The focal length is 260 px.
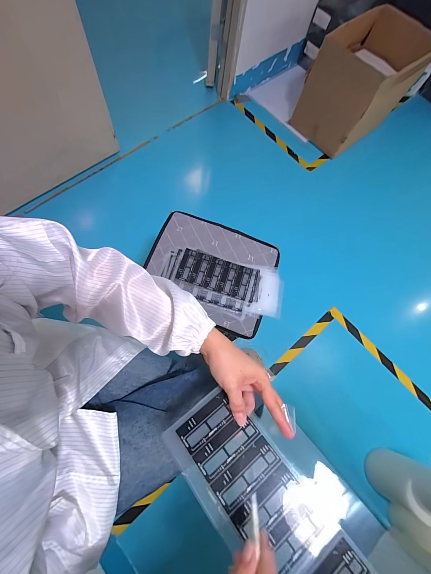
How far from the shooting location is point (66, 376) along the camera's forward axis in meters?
0.396

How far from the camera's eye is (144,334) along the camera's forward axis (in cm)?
36.5

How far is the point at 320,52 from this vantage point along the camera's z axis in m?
1.163

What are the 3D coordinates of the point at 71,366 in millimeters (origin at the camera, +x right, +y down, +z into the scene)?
(-237, 128, 409)

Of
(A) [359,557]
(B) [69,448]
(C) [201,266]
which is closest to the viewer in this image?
(A) [359,557]

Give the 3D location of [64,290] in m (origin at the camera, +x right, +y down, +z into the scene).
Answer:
(-0.194, 0.004, 0.314)

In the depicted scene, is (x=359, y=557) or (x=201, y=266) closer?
(x=359, y=557)

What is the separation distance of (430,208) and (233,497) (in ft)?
7.445

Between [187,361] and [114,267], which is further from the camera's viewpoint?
[187,361]

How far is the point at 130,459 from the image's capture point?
1.335 ft

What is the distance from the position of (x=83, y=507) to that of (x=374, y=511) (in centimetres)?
100.7

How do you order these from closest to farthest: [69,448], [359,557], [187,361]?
[359,557]
[69,448]
[187,361]

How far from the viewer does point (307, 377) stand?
1.083 meters

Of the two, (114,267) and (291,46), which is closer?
(114,267)

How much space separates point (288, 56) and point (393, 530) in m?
2.322

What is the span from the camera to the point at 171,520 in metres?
0.849

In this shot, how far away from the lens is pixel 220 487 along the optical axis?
0.322 m

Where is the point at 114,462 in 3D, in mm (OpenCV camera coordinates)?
(-160, 271, 399)

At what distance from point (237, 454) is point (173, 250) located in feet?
1.568

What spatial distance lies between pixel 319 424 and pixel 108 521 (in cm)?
86.7

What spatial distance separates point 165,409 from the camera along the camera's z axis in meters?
0.433

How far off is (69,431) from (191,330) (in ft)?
0.759

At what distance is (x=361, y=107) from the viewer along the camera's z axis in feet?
3.986
